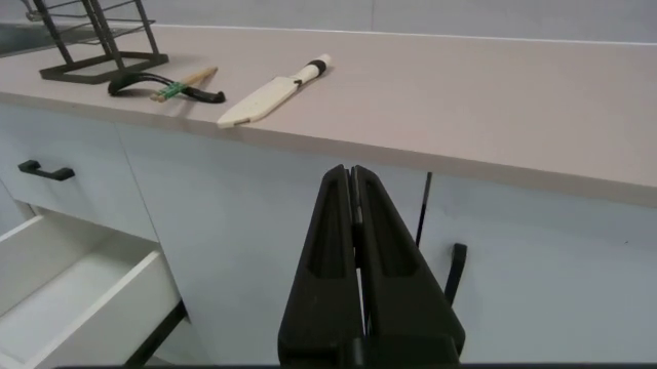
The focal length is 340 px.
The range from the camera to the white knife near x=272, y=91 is 40.8 cm.
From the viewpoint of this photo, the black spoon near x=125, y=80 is 42.6 cm away.
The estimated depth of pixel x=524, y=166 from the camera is 27.6 cm.
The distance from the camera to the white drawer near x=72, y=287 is 69.8 cm.
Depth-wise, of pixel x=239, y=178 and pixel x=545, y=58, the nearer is pixel x=239, y=178.
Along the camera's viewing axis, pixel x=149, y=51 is 65.6 cm out.
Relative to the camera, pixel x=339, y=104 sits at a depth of 39.9 cm.
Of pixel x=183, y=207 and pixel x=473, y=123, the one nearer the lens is pixel x=473, y=123.
